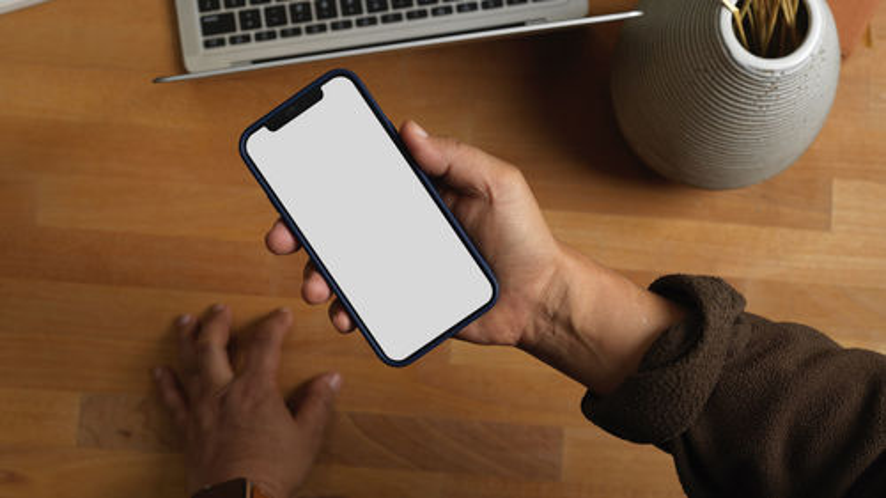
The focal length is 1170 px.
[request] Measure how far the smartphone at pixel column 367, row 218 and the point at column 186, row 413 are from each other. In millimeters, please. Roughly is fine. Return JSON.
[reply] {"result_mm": 199}
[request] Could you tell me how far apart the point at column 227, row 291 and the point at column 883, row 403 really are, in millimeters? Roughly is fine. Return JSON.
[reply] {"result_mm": 376}
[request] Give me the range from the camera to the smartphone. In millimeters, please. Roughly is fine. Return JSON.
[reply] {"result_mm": 607}
